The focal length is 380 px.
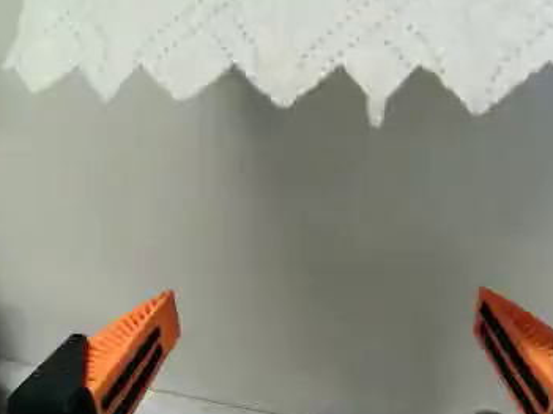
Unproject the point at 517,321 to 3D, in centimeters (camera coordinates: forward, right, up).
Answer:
(13.5, 9.4, -4.5)

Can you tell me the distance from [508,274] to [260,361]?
24.2 cm

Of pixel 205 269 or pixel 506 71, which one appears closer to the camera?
pixel 506 71

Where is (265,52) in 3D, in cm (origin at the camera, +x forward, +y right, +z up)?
(8.8, -0.2, 3.6)

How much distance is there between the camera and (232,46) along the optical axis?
91 millimetres

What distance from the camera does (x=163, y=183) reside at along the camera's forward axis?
351mm

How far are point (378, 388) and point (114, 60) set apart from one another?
340 mm

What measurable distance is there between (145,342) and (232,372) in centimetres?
26.2

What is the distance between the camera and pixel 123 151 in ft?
1.167

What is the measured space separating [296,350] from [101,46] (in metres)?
0.315

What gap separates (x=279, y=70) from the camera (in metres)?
0.086

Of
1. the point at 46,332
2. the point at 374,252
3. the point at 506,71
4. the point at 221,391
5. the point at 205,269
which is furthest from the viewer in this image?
the point at 46,332

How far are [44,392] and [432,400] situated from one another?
316 mm

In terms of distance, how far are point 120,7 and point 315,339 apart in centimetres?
30.7

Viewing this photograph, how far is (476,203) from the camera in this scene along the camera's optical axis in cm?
25.9

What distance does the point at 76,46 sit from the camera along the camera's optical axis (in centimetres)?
10.4

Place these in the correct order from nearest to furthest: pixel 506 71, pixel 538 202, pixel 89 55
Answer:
pixel 506 71, pixel 89 55, pixel 538 202

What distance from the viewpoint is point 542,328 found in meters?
0.132

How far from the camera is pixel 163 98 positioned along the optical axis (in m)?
0.326

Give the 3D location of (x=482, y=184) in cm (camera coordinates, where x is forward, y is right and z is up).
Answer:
(25.4, 14.8, 1.6)

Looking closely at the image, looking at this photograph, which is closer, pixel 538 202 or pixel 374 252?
pixel 538 202

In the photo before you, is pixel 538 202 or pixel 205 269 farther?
pixel 205 269

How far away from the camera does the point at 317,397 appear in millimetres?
363
